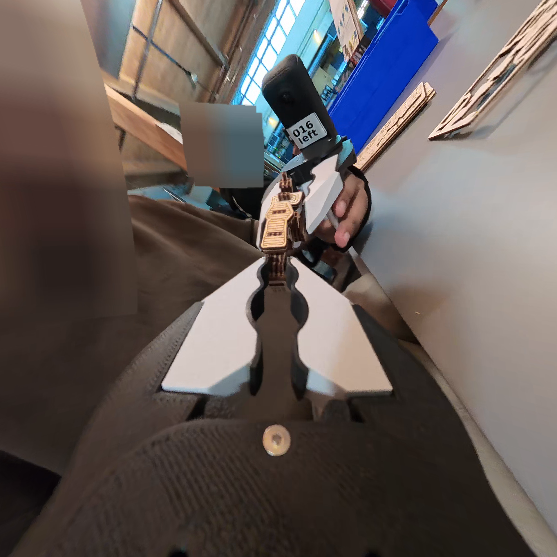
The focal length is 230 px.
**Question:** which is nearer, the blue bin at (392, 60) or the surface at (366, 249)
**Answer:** surface at (366, 249)

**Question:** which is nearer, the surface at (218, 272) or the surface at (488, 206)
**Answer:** surface at (488, 206)

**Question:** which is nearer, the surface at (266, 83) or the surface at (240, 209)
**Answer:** surface at (266, 83)

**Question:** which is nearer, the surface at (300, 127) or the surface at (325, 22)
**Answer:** surface at (300, 127)

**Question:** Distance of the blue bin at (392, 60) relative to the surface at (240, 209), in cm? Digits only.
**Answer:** 90.5

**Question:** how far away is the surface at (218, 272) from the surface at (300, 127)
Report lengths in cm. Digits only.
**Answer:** 21.0

